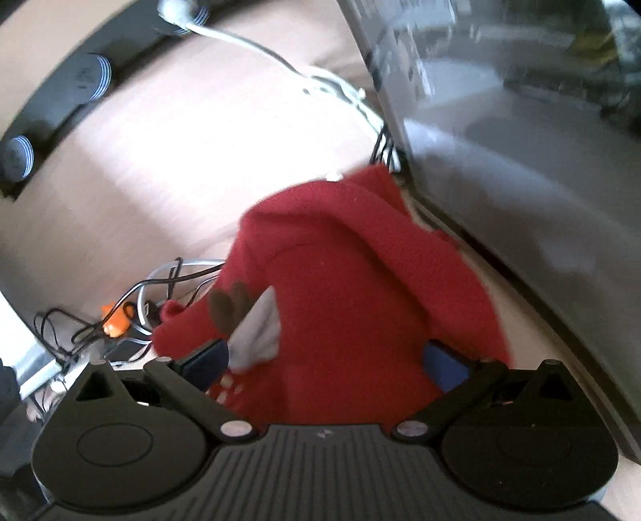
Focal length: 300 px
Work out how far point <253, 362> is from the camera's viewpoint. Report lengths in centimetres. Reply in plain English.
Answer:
14.6 centimeters from the camera.
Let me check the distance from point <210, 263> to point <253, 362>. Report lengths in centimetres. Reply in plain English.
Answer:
I get 27.3 centimeters.
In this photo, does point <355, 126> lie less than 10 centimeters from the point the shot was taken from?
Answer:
Nope
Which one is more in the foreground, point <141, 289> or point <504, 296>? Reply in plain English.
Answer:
Point <504, 296>, it seems.
